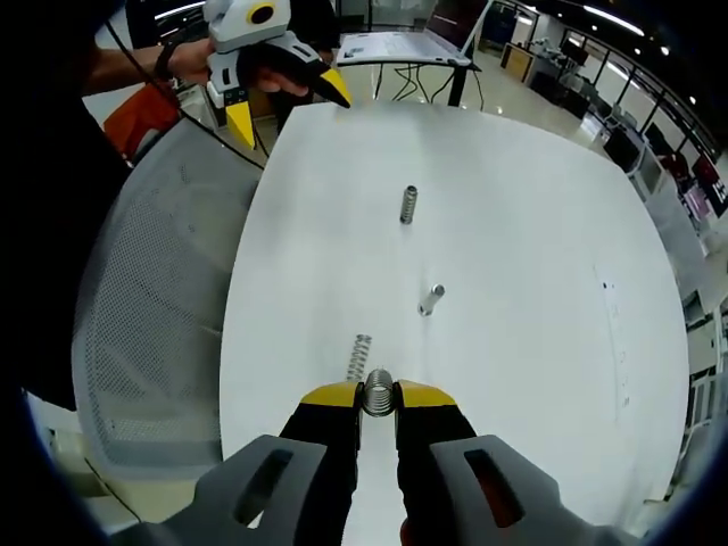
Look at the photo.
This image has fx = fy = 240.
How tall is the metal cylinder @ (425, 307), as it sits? It stands 5.9 cm high.
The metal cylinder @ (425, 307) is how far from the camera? Roughly 24.1 cm from the viewpoint.
